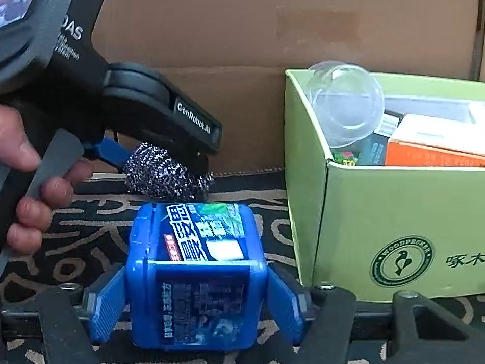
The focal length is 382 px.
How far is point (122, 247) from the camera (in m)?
0.23
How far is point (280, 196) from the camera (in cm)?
27.7
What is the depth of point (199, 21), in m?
0.26
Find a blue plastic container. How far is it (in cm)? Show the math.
Location: (195, 277)
Opposite edges: (126, 277), (268, 277)
Apparent span = 268 − 126 = 142 px
Actual span ≈ 4.7 cm
Distance from the camera = focal length × actual span / apparent span = 382 × 4.7 / 142 = 12.6 cm
